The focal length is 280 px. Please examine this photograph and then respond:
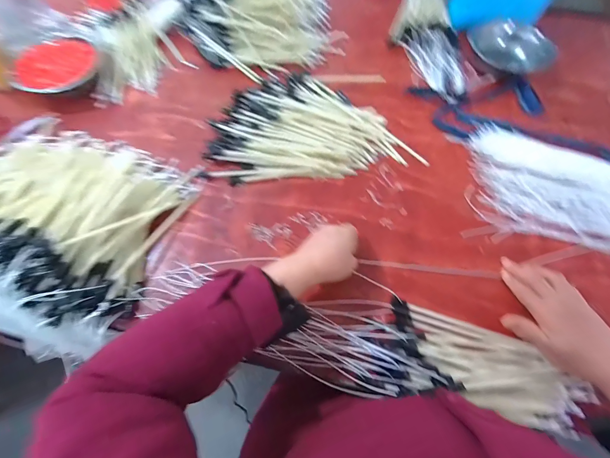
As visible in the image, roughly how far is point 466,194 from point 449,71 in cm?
28.6

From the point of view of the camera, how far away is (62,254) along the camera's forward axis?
0.36 meters

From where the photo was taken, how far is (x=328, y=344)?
14.64 inches

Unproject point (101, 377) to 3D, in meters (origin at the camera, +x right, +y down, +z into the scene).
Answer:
(-0.155, 0.113, 0.212)

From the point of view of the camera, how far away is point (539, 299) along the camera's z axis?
0.37 meters

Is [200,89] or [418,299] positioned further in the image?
[200,89]

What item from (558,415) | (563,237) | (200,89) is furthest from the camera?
(200,89)

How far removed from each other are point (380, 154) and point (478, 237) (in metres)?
0.21

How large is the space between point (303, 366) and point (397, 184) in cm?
32.8

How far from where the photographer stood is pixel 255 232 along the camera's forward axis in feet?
1.47

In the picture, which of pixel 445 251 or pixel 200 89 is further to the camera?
pixel 200 89

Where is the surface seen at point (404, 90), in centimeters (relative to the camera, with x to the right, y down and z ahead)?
(20.4, -28.3, 56.9)

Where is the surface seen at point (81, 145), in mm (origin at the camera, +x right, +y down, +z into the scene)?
(-364, -136, 453)

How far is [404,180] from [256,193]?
0.854 ft

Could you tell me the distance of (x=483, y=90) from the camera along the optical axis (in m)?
0.59

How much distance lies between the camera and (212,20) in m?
0.58

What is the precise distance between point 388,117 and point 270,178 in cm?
27.6

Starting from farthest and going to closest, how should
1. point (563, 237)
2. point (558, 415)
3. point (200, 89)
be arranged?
point (200, 89) → point (563, 237) → point (558, 415)

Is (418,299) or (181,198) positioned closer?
(418,299)

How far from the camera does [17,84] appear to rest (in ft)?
1.66

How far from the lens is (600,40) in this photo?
62.8 cm

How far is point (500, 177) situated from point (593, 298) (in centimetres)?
22.3

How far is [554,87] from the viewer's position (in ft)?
1.93
